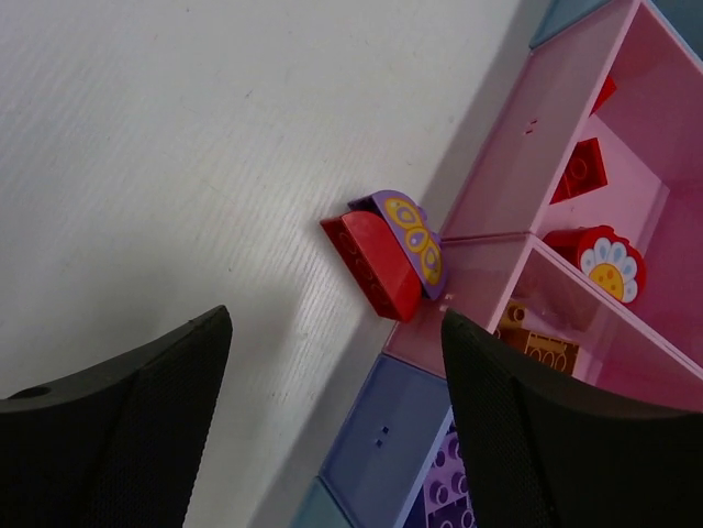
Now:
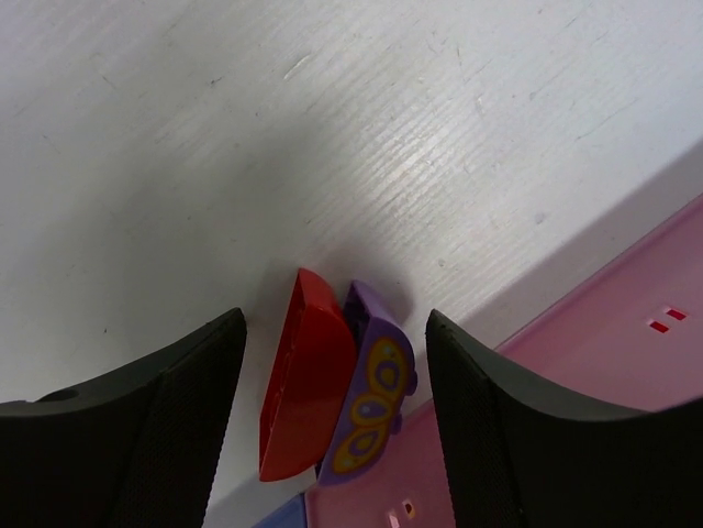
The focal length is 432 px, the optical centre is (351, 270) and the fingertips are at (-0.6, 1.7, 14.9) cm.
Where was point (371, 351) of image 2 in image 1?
[387, 211]
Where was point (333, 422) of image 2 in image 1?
[407, 262]
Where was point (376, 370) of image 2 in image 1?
[398, 217]
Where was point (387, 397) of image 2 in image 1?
[416, 226]
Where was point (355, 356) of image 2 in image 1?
[384, 221]
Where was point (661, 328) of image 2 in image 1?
[532, 133]
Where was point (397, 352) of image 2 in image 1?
[399, 201]
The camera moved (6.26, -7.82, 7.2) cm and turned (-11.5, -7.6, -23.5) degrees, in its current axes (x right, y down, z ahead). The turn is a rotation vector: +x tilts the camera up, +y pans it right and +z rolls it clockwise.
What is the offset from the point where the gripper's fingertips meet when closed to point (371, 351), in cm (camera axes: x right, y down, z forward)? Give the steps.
Match in image 1: (387, 211)
Lens distortion: small
With the camera's turn undone = (387, 211) rotated by (11.5, 7.6, 23.5) degrees = (488, 152)
Parallax in y = 152 - 351 = -199 px
Pixels from centre = 152 - 270 = -118 px
Depth = (focal length · move down - pixels from centre · move ahead) / parallax = (432 · (-7.82) - (-118) · 7.2) / (-199) = (-3378.24 - (-849.6)) / (-199) = -2528.64 / (-199) = 12.7 cm
Right of the camera = (x - centre x) · depth / focal length = (371 - 351) · 12.7 / 432 = 0.6 cm
Down from the camera = (y - centre y) · depth / focal length = (351 - 270) · 12.7 / 432 = 2.4 cm
From the fingertips = (right, down, depth) - fingertips = (0.6, 2.4, 12.7) - (-0.6, 1.7, 14.9) = (1.2, 0.7, -2.2) cm
Between the fingers? maybe
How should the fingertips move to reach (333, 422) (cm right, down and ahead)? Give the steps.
Match in image 1: (407, 262)
Lens distortion: small
With the camera's turn undone = (407, 262) rotated by (11.5, 7.6, 23.5) degrees = (483, 211)
Parallax in y = 211 - 422 = -211 px
Pixels from centre = 211 - 270 = -59 px
Depth = (focal length · move down - pixels from centre · move ahead) / parallax = (432 · (-7.82) - (-59) · 7.2) / (-211) = (-3378.24 - (-424.8)) / (-211) = -2953.44 / (-211) = 14.0 cm
Right of the camera = (x - centre x) · depth / focal length = (333 - 351) · 14.0 / 432 = -0.6 cm
Down from the camera = (y - centre y) · depth / focal length = (422 - 270) · 14.0 / 432 = 4.9 cm
From the fingertips = (right, down, depth) - fingertips = (-0.6, 4.9, 14.0) - (-0.6, 1.7, 14.9) = (0.0, 3.2, -0.9) cm
Between the fingers? maybe
